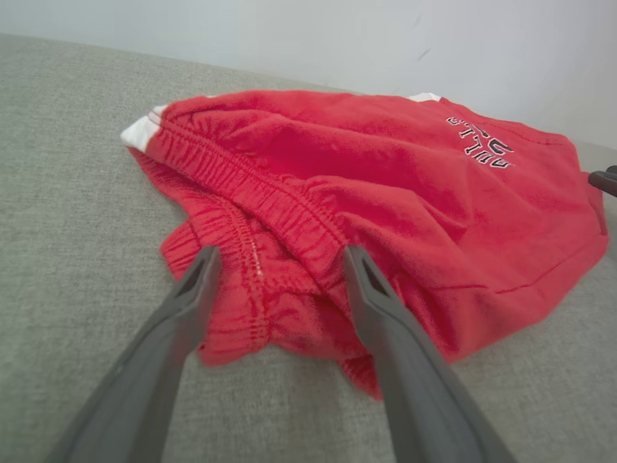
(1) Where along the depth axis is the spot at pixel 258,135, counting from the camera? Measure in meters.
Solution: roughly 0.116 meters
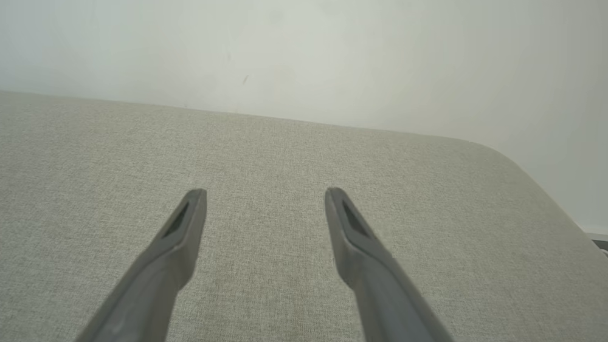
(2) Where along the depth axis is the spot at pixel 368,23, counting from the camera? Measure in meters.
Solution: roughly 0.494 meters
